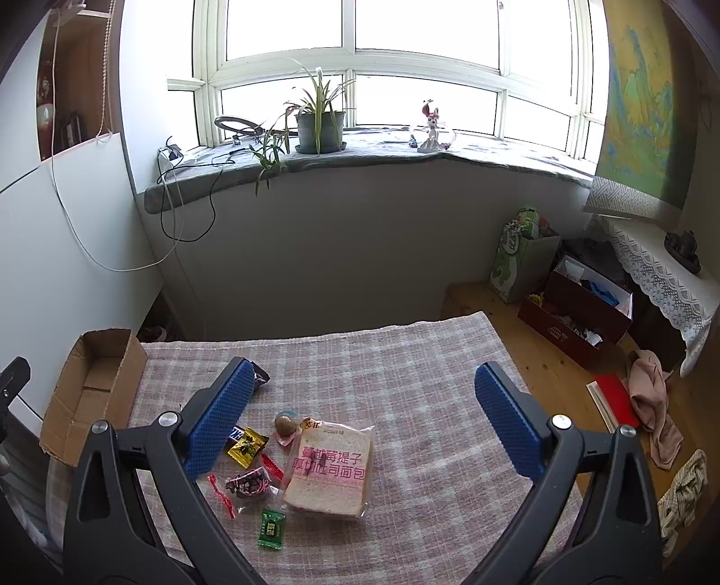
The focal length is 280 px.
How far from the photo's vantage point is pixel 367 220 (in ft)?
2.427

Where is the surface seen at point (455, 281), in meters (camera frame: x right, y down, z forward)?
(0.323, -0.008, 0.922)

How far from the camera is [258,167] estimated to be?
0.611 m

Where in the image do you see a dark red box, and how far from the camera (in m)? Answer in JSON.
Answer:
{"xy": [580, 315], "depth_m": 0.635}

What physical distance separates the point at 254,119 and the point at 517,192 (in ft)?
4.105

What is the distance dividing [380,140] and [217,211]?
57.2 centimetres

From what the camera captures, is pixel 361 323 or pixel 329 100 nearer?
pixel 329 100

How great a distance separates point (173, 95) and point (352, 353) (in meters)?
1.253

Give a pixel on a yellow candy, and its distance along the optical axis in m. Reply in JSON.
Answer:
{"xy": [246, 445], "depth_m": 0.260}

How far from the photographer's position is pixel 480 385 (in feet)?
0.333

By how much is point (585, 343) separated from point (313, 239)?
83.6cm

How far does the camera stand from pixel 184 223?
2.127 feet

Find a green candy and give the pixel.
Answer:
(273, 529)

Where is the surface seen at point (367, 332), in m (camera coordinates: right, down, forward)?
(0.009, 0.077, 0.441)

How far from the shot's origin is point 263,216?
68.2 centimetres

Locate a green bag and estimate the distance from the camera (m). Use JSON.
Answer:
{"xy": [517, 256], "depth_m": 0.763}

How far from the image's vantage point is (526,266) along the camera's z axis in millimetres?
773

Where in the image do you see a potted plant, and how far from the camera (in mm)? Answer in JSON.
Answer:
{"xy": [319, 126], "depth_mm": 594}

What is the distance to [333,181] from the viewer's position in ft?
2.178

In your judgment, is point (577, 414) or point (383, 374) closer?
point (383, 374)

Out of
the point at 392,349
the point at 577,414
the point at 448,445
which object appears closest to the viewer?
the point at 448,445

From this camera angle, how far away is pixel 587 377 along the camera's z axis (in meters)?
0.575
